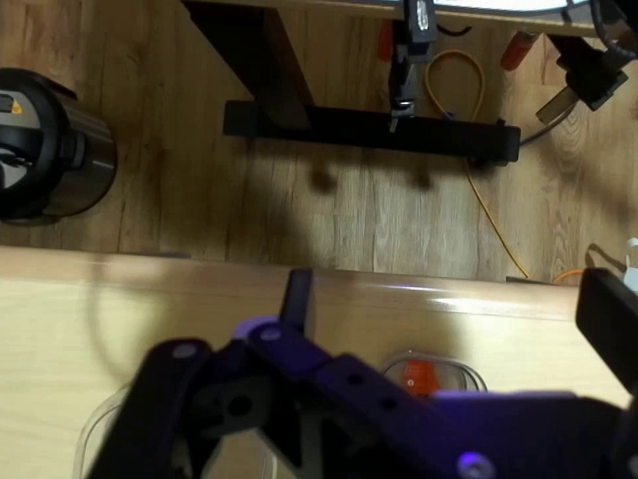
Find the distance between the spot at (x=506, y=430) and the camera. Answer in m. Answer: Approximately 0.085 m.
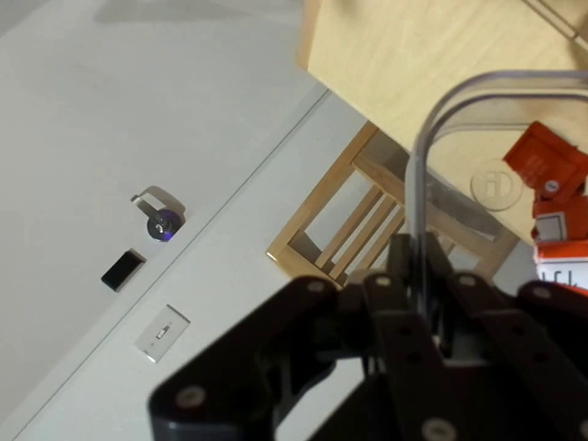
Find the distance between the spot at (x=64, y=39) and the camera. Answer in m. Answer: Approximately 1.393 m.
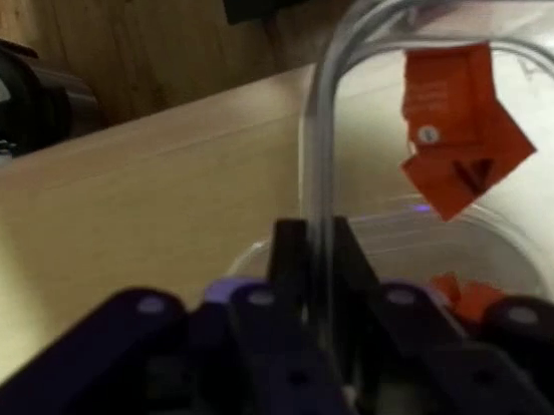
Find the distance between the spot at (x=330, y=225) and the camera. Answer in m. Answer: Approximately 0.159 m.
